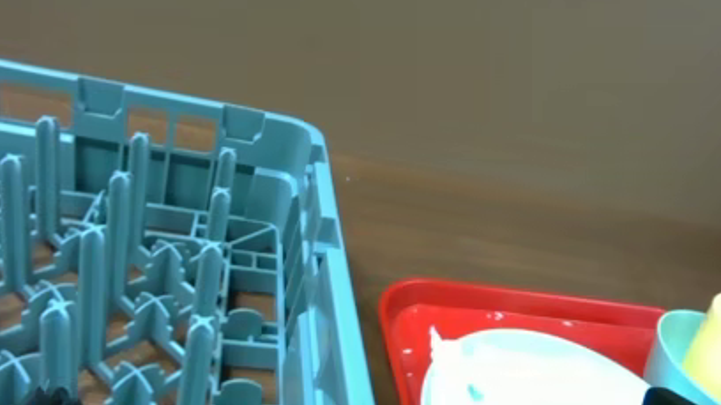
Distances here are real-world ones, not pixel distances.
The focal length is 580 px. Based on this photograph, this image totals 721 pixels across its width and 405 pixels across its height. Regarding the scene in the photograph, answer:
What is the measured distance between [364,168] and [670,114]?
35.9cm

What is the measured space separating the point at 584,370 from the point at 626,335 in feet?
0.333

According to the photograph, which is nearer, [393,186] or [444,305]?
[444,305]

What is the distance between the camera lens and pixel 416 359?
0.369m

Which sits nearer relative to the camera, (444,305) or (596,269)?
(444,305)

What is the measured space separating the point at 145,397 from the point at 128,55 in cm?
39.5

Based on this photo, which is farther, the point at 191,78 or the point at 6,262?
the point at 191,78

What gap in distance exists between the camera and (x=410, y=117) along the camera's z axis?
2.039 feet

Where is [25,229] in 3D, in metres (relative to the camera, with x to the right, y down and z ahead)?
(-0.180, 0.014, 0.307)

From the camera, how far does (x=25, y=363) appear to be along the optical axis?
0.829 ft

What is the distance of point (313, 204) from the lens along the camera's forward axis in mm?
330

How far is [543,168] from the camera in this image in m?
0.671

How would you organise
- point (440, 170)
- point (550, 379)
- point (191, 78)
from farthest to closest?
1. point (440, 170)
2. point (191, 78)
3. point (550, 379)

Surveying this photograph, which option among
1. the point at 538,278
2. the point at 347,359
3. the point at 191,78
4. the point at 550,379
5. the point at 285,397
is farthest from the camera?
the point at 191,78

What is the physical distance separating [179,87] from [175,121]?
209 millimetres

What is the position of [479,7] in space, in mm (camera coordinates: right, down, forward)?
(118, -193, 572)

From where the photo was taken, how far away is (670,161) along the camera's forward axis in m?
0.685

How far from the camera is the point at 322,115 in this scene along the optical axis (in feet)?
1.999

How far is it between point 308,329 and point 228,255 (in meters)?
0.143

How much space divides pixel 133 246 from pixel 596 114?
20.17 inches

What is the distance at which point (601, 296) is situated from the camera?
20.09 inches

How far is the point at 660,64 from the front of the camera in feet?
2.040

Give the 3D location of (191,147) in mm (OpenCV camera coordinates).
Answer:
(-123, -40, 419)
